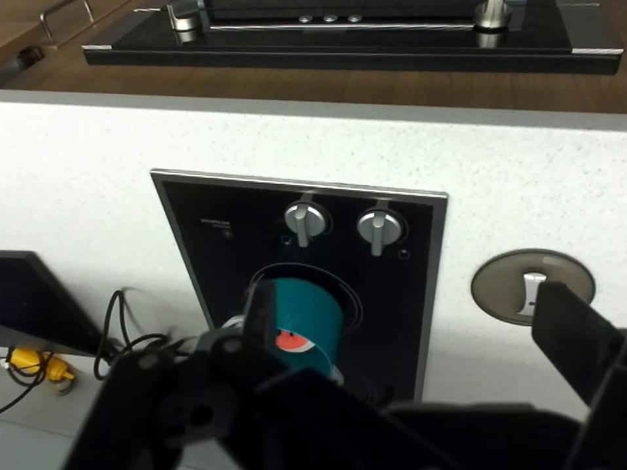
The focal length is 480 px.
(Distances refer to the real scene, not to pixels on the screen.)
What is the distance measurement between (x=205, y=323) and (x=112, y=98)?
1.150 ft

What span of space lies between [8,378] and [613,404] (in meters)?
1.14

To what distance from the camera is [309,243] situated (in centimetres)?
51.3

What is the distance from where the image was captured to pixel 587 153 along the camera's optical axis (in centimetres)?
36.9

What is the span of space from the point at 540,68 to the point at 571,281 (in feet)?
0.67

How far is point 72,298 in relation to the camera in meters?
0.73

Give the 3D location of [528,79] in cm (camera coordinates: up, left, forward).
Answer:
(14.7, -20.3, 45.3)

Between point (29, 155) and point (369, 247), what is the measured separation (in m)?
0.39

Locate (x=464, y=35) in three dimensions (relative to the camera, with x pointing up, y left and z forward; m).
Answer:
(0.204, -0.155, 0.492)

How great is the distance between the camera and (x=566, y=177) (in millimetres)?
387

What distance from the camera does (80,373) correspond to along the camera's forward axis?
946mm

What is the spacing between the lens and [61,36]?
2.140 feet

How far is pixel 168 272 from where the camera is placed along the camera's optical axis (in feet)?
2.04

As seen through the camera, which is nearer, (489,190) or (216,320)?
(489,190)

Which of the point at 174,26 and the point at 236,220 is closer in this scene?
the point at 236,220

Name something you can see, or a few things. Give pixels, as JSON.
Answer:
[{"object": "pale handle", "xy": [531, 292]}]

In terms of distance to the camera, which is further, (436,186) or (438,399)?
(438,399)

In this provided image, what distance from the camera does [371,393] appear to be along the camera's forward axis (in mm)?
717
